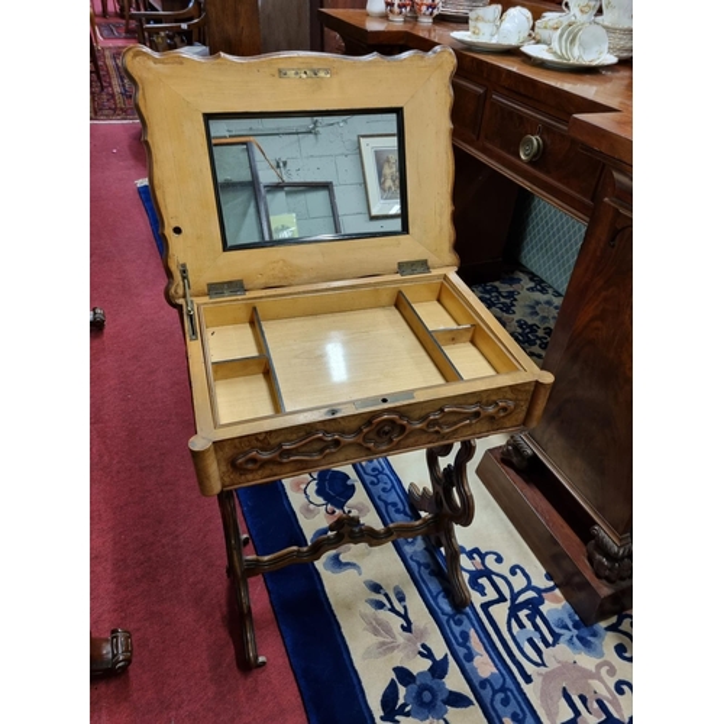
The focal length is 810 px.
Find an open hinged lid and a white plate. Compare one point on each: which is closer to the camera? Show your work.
Open hinged lid: at (297, 165), depth ≈ 145.5 cm
White plate: at (562, 62), depth ≈ 173.9 cm
Compare the depths: 145.5 < 173.9
Closer to the camera: open hinged lid
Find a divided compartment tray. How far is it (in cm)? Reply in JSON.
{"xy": [342, 348], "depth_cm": 145.9}
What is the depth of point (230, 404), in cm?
134.4
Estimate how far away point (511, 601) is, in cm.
181.3
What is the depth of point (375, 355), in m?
1.45
